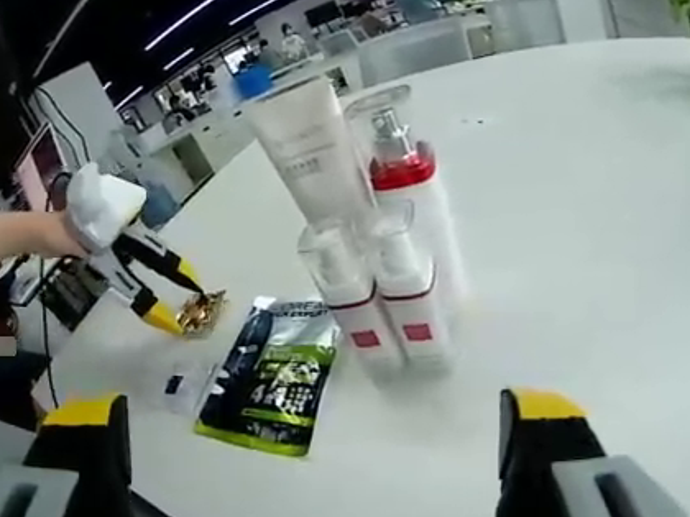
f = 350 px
1. What's the depth to the green-and-black sachet, in cm? Answer "N/A" if you can't see it.
26.7 cm.
2. Quick check: how far is the tall white tube at [314, 153] from the spot at pixel [207, 432], in cm? Answer "N/A" if you can't see it.
23.3 cm.
3. Quick one: depth of the spot at pixel [487, 324], in cm?
23.4 cm.
4. Where in the image do you see the small white sachet, and how far from the camera (in cm)? Answer "N/A" if you can't see it.
[181, 383], 30.4 cm
5. Which one is farther, camera-wise: the spot at pixel [408, 335] or the spot at pixel [331, 41]?
The spot at pixel [331, 41].
